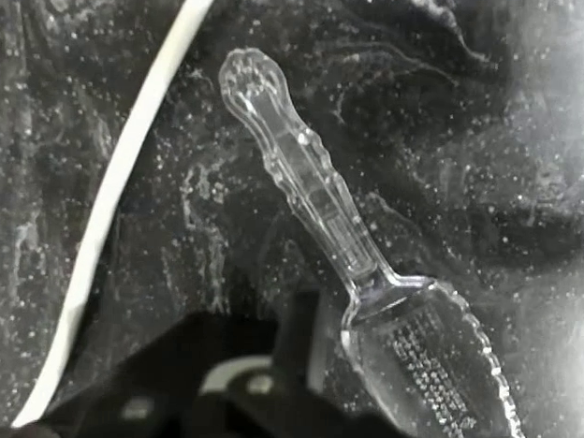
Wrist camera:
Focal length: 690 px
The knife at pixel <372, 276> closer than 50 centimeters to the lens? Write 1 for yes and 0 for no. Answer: 1
